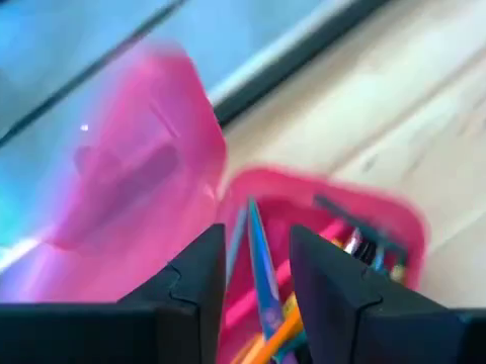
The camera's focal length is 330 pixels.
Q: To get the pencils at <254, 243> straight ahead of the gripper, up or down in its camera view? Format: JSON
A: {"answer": "down"}
